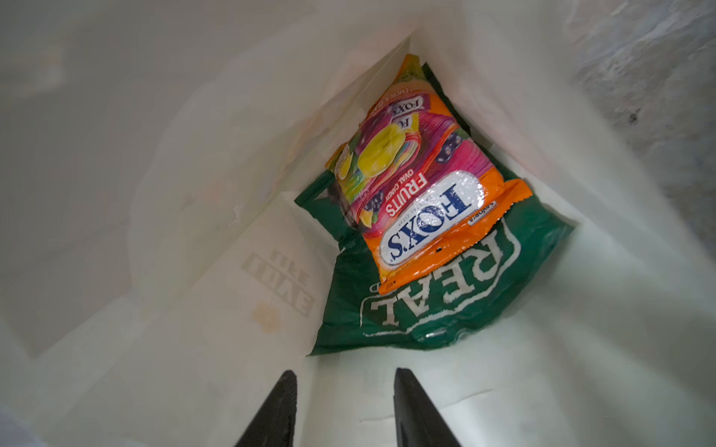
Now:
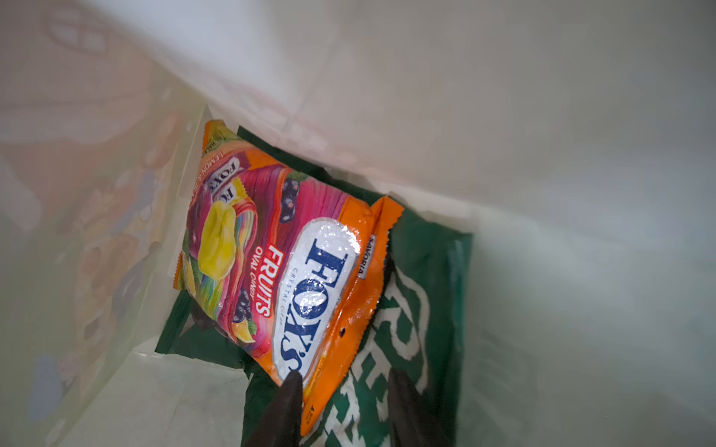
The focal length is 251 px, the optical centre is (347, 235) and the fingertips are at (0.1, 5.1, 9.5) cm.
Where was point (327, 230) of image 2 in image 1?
[467, 182]
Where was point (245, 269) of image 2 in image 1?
[392, 179]
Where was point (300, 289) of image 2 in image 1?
[427, 210]
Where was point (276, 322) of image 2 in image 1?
[395, 222]
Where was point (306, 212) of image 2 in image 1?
[458, 163]
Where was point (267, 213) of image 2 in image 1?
[427, 150]
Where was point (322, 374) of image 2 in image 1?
[408, 268]
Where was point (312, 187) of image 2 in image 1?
[470, 147]
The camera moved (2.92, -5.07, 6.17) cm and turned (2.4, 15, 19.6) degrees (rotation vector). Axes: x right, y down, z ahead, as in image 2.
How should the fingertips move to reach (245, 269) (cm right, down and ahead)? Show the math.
In image 1: (392, 179)
Lens distortion: small, but non-square pixels can throw off triangulation
Estimated depth ≈ 15.7 cm
Right of the camera ≈ -6.3 cm
Down from the camera ≈ 1.9 cm
Offset = (right, down, depth) - fingertips = (-6.3, 1.9, 15.7) - (0.1, 5.1, 9.5) = (-6.4, -3.2, 6.2) cm
Between the fingers? no
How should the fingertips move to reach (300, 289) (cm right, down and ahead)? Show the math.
In image 1: (427, 210)
Lens distortion: small
Corrected for the turn = (427, 210) rotated by (-2.4, -15, -19.6) degrees = (349, 208)
Disparity in y = 208 - 289 = -81 px
Pixels from centre = 208 - 235 = -27 px
Depth = (focal length · move down - pixels from centre · move ahead) / disparity = (251 · (-5.07) - (-27) · 6.17) / (-81) = (-1272.57 - (-166.59)) / (-81) = -1105.98 / (-81) = 13.7 cm
Right of the camera ≈ -2.5 cm
Down from the camera ≈ 2.7 cm
Offset = (right, down, depth) - fingertips = (-2.5, 2.7, 13.7) - (0.1, 5.1, 9.5) = (-2.6, -2.4, 4.2) cm
Between the fingers? no
